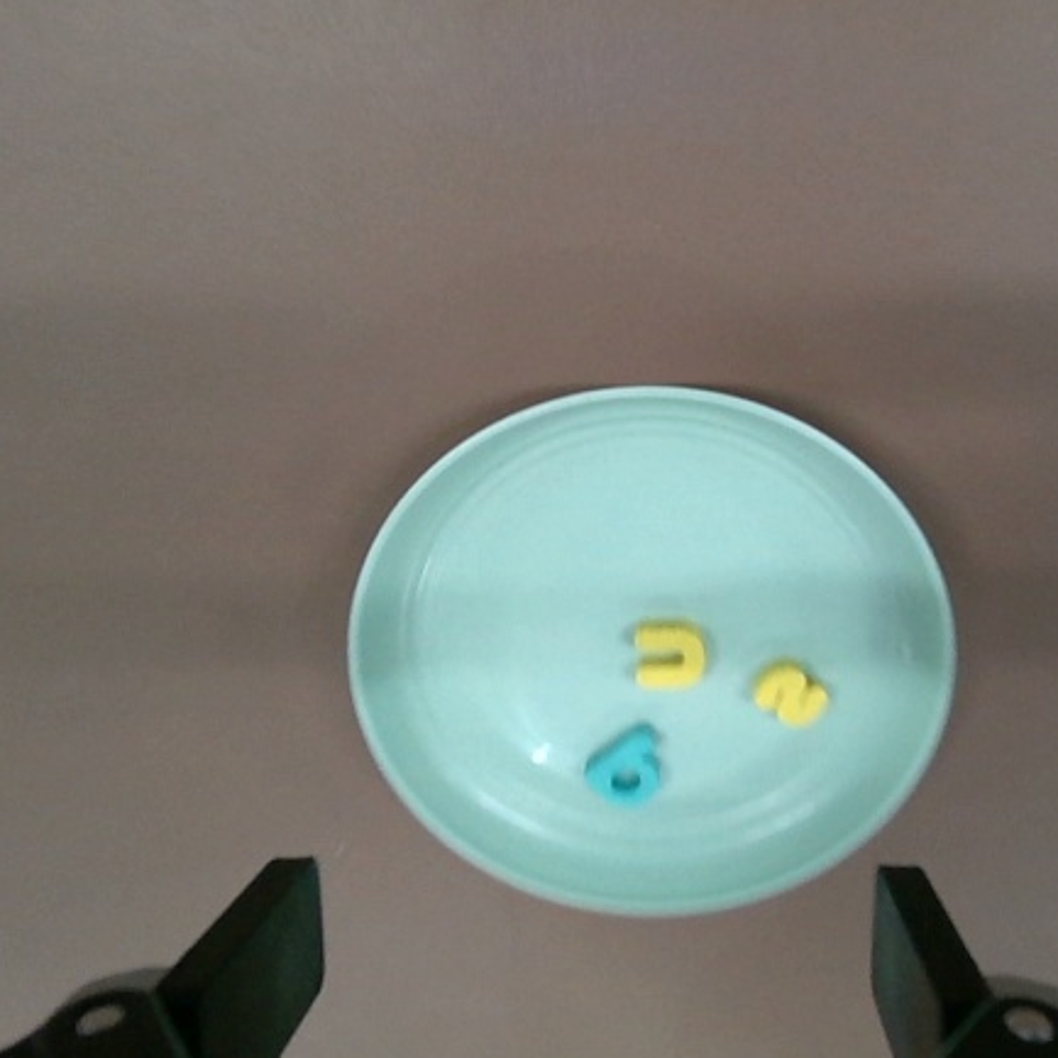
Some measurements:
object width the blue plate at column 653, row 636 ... 0.198m
